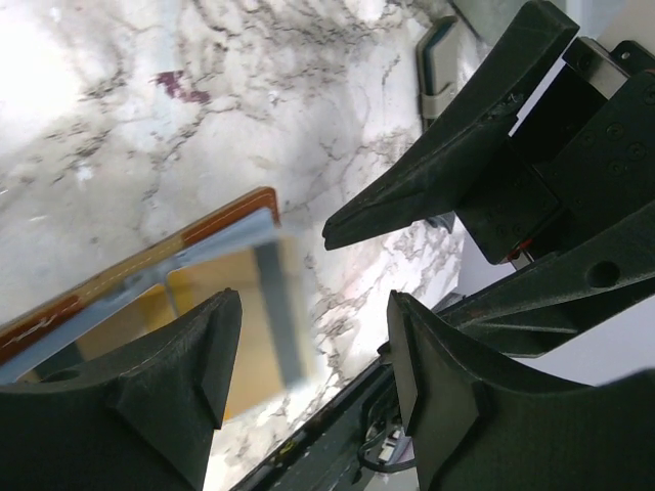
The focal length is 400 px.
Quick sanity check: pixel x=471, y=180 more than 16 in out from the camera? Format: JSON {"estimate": false}
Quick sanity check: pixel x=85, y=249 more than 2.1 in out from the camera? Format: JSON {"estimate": true}
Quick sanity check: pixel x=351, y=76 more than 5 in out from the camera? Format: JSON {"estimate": true}
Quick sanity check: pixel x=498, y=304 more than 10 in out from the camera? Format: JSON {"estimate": false}
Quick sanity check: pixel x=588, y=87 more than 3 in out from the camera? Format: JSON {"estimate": true}
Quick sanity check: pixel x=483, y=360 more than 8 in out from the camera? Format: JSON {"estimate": false}
